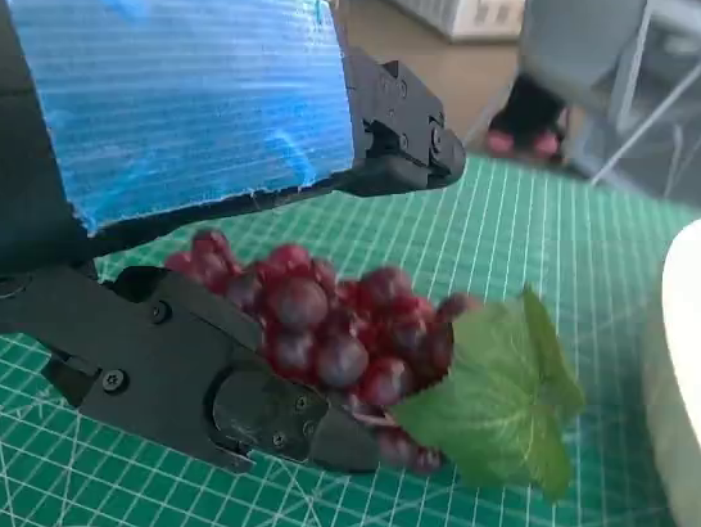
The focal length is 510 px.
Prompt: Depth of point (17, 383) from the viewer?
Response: Roughly 0.202 m from the viewpoint.

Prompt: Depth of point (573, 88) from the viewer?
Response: Roughly 1.534 m from the viewpoint.

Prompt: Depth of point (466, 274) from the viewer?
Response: Roughly 0.285 m from the viewpoint.

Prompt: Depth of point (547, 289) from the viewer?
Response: Roughly 0.283 m from the viewpoint.

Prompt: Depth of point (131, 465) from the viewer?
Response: Roughly 0.182 m from the viewpoint.

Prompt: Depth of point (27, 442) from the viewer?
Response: Roughly 0.184 m from the viewpoint.

